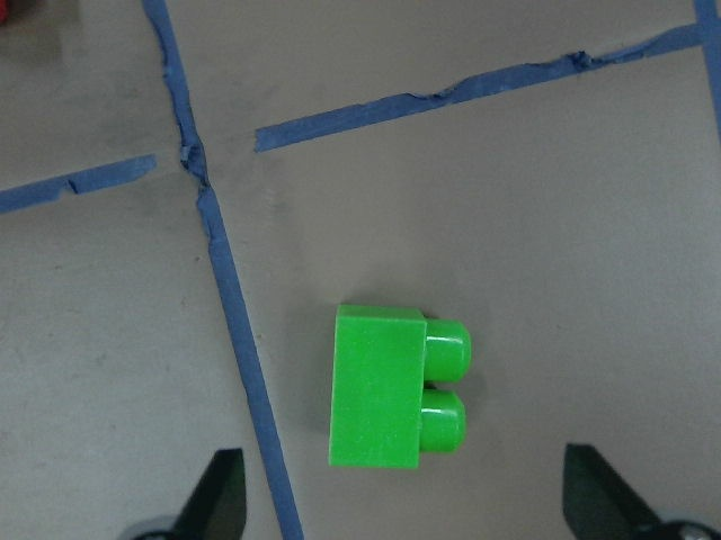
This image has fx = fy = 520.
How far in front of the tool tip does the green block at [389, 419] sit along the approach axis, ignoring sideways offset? about 55 mm
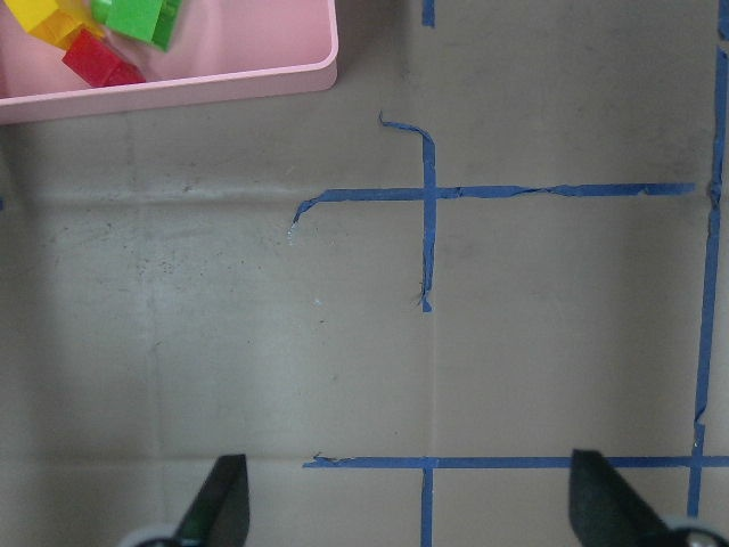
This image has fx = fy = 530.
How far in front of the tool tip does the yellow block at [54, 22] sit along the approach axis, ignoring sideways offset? about 253 mm
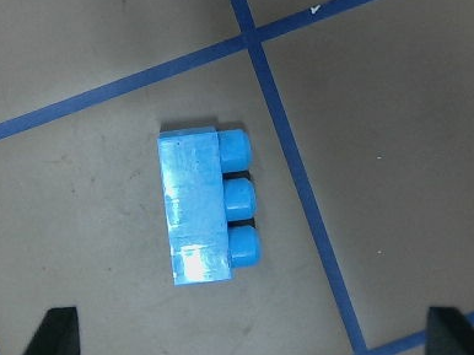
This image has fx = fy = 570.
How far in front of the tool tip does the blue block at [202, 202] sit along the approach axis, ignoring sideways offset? about 191 mm
